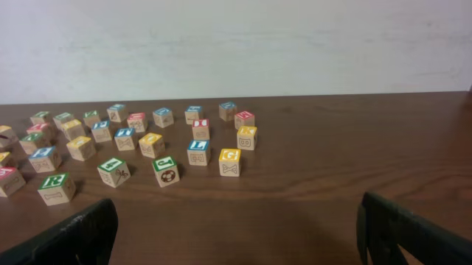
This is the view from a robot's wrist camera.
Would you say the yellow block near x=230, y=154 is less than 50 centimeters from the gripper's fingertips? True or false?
true

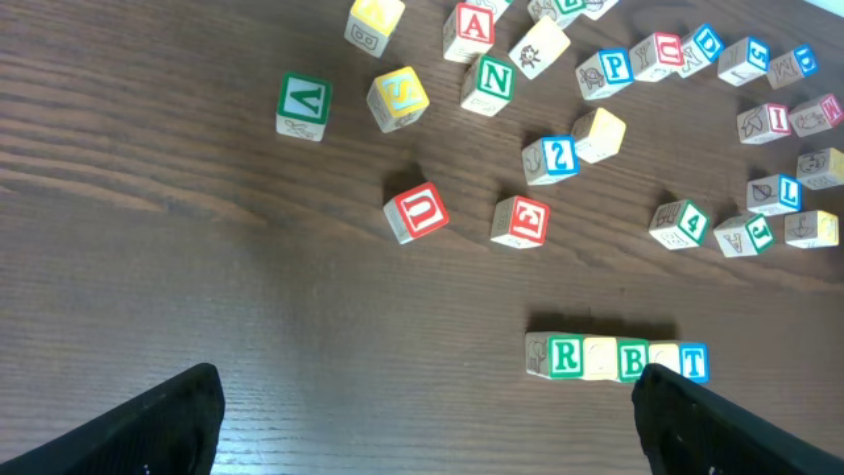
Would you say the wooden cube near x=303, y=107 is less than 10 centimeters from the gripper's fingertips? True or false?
false

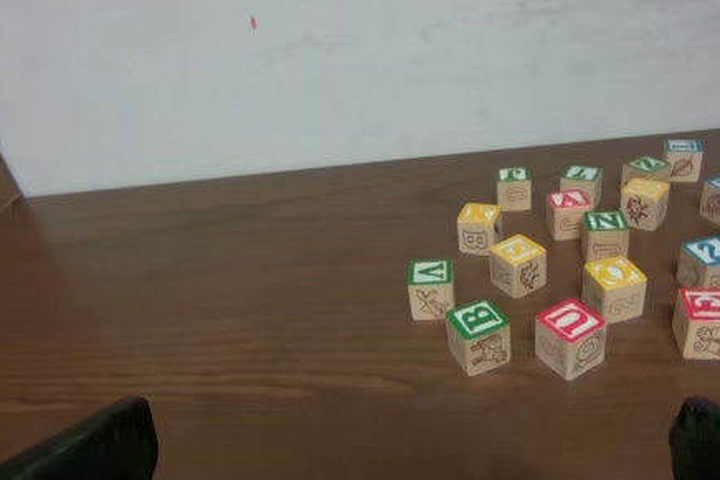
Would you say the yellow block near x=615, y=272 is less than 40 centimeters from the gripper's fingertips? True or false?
true

